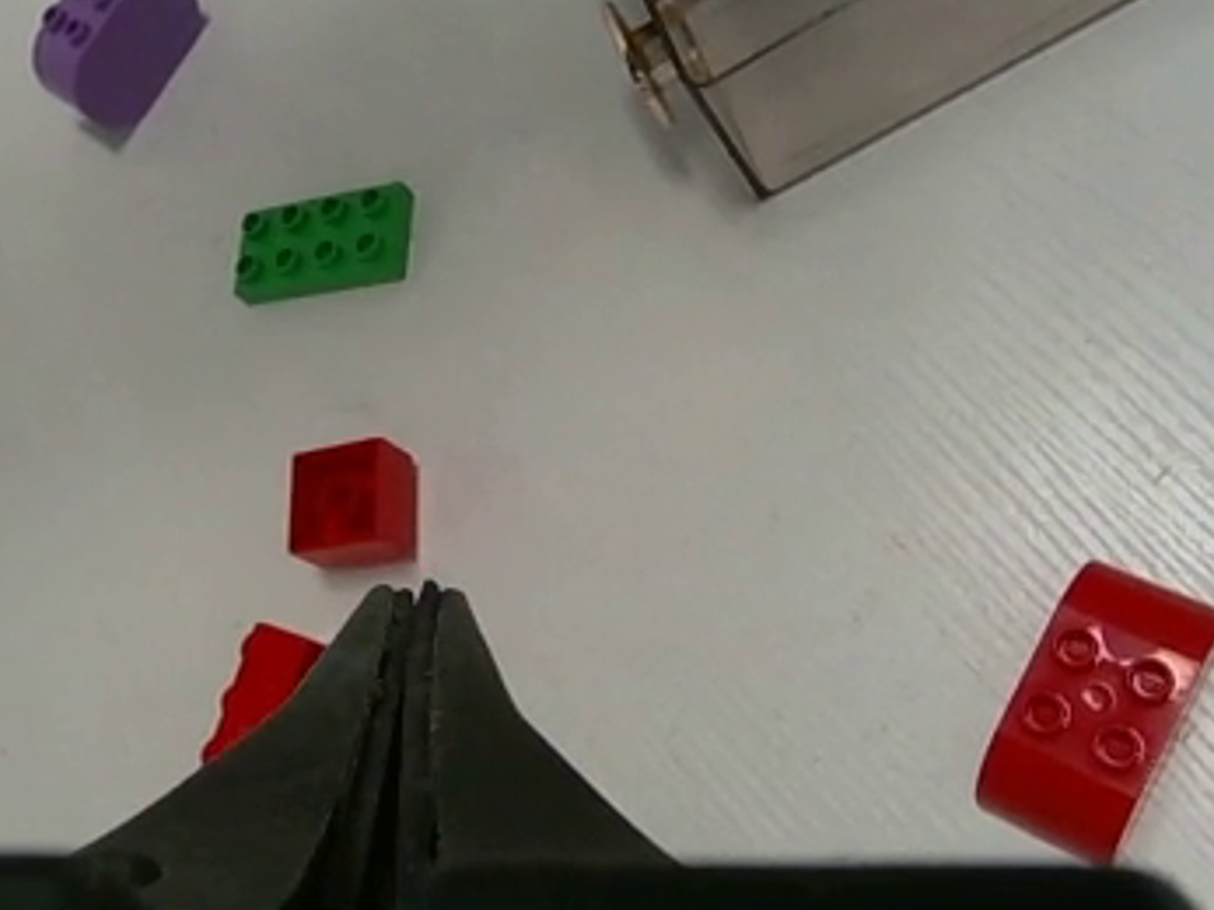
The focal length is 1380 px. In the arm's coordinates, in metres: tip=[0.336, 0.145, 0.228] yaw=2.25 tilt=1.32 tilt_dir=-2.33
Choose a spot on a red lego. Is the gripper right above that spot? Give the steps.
Red lego: pixel (1086, 729)
Spot straight below the gripper: (851, 855)
Offset right in the image: about 0.057 m
Offset up in the image: about 0.021 m
Image right, in the arm's axes = (cos(yaw), sin(yaw)) = (cos(2.25), sin(2.25)) = (-0.628, 0.778)
Image up, in the arm's axes = (-sin(yaw), cos(yaw)) = (-0.778, -0.628)
Move = offset right * image right + offset up * image up = 0.057 * (-0.628, 0.778) + 0.021 * (-0.778, -0.628) = (-0.052, 0.031) m
Target = tip + move = (0.336, 0.145) + (-0.052, 0.031) = (0.284, 0.176) m
Distance to move = sqrt((-0.052)^2 + 0.031^2) = 0.061 m
Lined up (within 0.02 m)? 0.061 >= 0.02, so no
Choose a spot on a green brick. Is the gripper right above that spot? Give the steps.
Green brick: pixel (323, 243)
Spot straight below the gripper: (851, 855)
Offset right in the image: about -0.148 m
Offset up in the image: about 0.200 m
Image right, in the arm's axes = (cos(yaw), sin(yaw)) = (cos(2.25), sin(2.25)) = (-0.628, 0.778)
Image up, in the arm's axes = (-sin(yaw), cos(yaw)) = (-0.778, -0.628)
Move = offset right * image right + offset up * image up = -0.148 * (-0.628, 0.778) + 0.200 * (-0.778, -0.628) = (-0.063, -0.241) m
Target = tip + move = (0.336, 0.145) + (-0.063, -0.241) = (0.273, -0.096) m
Distance to move = sqrt((-0.063)^2 + (-0.241)^2) = 0.249 m
Lined up (within 0.02 m)? 0.249 >= 0.02, so no
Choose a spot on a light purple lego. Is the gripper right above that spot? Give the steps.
Light purple lego: pixel (113, 40)
Spot straight below the gripper: (851, 855)
Offset right in the image: about -0.232 m
Offset up in the image: about 0.300 m
Image right, in the arm's axes = (cos(yaw), sin(yaw)) = (cos(2.25), sin(2.25)) = (-0.628, 0.778)
Image up, in the arm's axes = (-sin(yaw), cos(yaw)) = (-0.778, -0.628)
Move = offset right * image right + offset up * image up = -0.232 * (-0.628, 0.778) + 0.300 * (-0.778, -0.628) = (-0.088, -0.369) m
Target = tip + move = (0.336, 0.145) + (-0.088, -0.369) = (0.248, -0.224) m
Distance to move = sqrt((-0.088)^2 + (-0.369)^2) = 0.379 m
Lined up (within 0.02 m)? 0.379 >= 0.02, so no
